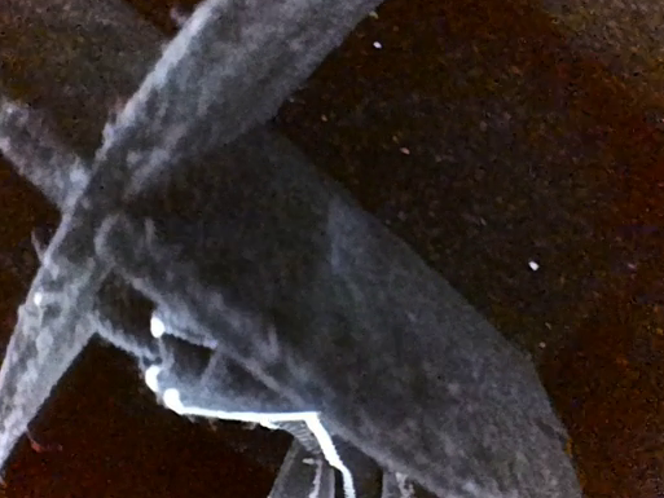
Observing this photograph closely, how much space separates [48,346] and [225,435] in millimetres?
86

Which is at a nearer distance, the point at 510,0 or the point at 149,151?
the point at 149,151

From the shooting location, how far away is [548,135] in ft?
0.249

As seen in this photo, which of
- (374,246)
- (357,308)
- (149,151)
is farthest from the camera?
(374,246)

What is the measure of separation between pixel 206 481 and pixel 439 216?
3.46 inches

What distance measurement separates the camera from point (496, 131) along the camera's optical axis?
0.077 metres

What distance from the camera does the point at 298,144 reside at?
81mm

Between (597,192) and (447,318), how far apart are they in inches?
1.68

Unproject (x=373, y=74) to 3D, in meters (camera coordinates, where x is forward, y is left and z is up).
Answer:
(0.075, -0.007, 0.031)

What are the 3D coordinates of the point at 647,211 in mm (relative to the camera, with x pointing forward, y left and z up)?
(79, -68, 9)

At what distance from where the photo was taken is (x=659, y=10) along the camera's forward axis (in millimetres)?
62

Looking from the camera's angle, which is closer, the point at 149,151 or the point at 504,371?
the point at 149,151

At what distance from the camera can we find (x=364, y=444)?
38mm

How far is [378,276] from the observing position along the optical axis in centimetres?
6.3

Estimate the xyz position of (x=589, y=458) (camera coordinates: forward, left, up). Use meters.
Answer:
(0.067, -0.048, -0.039)

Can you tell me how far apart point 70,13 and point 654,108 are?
103 mm

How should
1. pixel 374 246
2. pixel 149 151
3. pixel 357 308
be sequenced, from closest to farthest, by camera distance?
pixel 149 151, pixel 357 308, pixel 374 246

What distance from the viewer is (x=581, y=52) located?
6.9 cm

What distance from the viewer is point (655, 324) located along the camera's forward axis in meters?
0.073

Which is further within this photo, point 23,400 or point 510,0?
point 510,0

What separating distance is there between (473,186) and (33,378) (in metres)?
0.078

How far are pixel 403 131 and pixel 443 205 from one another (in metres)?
0.016

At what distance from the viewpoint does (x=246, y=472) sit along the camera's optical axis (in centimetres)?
11.3
